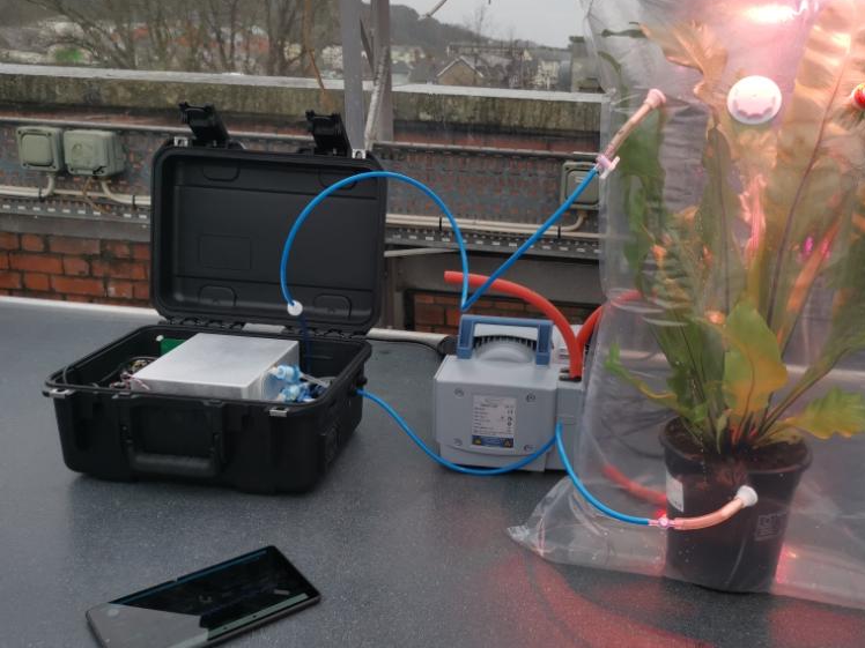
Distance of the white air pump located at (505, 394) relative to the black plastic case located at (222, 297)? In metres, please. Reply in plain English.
They're about 0.54 m apart.
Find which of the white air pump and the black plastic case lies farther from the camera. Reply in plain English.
The black plastic case, it's more distant.
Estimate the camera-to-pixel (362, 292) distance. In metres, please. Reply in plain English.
1.45 m or so.
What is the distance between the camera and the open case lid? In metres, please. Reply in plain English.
It's about 1.47 m away.
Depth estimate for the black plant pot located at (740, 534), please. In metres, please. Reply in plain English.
Roughly 1.04 m.
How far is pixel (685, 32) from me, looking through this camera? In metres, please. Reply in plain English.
I'd say 0.98 m.
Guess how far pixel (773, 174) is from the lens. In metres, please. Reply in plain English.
Pixel (773, 174) sits about 0.97 m away.
